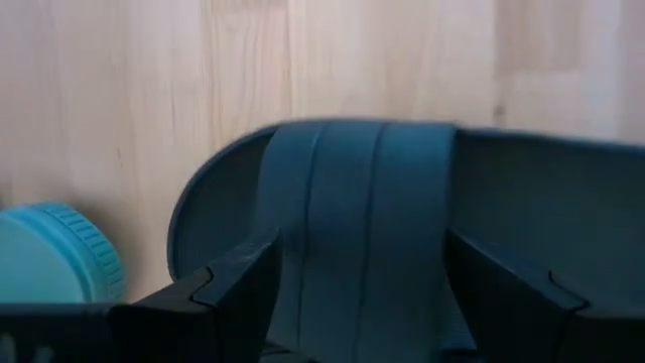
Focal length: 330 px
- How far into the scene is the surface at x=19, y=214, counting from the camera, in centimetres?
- 15.3 cm
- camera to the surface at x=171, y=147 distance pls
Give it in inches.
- 6.5 in
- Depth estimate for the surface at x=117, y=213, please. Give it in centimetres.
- 17.3 cm
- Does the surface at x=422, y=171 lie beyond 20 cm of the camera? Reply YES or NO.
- NO
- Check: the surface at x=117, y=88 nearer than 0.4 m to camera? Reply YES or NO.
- YES
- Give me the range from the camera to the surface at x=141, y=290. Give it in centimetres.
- 17.4 cm
